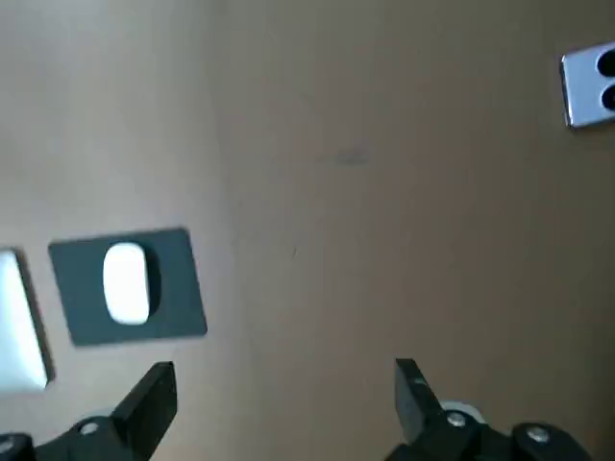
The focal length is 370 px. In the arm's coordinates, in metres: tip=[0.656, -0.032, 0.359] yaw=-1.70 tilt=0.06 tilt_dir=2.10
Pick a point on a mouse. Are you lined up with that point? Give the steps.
Mouse: pixel (126, 280)
Where the gripper would land: (316, 232)
Error right in the picture ≈ -0.261 m
Error up in the picture ≈ -0.063 m
Picture right, in the arm's axes = (cos(yaw), sin(yaw)) = (cos(-1.70), sin(-1.70)) = (-0.129, -0.992)
Picture up, in the arm's axes = (-sin(yaw), cos(yaw)) = (0.992, -0.129)
Move = error right * picture right + error up * picture up = -0.261 * (-0.129, -0.992) + (-0.063) * (0.992, -0.129) = (-0.029, 0.267) m
Target = tip + move = (0.656, -0.032) + (-0.029, 0.267) = (0.627, 0.235) m
Distance to move = sqrt((-0.029)^2 + 0.267^2) = 0.269 m
Lined up (within 0.02 m)? 0.269 >= 0.02, so no
